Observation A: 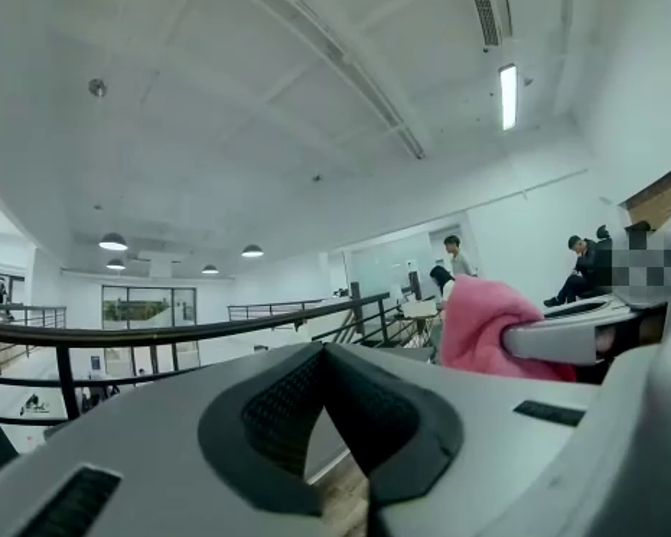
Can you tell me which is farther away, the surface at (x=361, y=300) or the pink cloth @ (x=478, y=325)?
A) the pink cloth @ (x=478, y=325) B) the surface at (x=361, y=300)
B
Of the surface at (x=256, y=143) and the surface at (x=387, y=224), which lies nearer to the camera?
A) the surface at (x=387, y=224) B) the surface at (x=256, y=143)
B
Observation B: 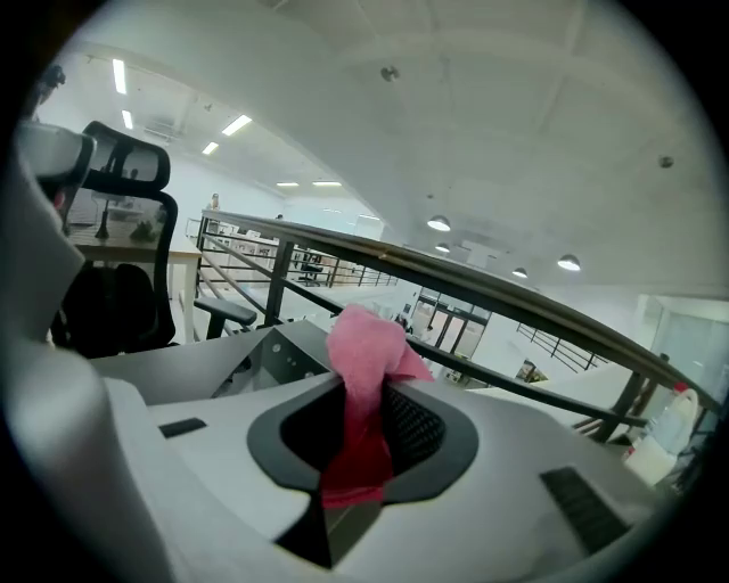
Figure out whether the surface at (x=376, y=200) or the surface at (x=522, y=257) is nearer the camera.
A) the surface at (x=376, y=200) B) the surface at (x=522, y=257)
A
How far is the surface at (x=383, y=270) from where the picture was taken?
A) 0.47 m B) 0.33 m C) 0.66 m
A
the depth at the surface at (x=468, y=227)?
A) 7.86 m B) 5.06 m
B
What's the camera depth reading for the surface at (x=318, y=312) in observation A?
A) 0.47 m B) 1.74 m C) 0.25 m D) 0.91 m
B
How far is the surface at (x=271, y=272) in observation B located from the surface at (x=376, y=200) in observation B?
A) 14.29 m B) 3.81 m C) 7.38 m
B
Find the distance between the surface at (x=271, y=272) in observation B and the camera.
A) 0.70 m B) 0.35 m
A
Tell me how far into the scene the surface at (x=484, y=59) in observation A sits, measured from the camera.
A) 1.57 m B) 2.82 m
A
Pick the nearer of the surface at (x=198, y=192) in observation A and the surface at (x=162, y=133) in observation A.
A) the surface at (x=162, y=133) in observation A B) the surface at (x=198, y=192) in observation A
A
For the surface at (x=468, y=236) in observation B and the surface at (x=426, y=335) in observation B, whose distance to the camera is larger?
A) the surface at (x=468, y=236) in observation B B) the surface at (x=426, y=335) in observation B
B
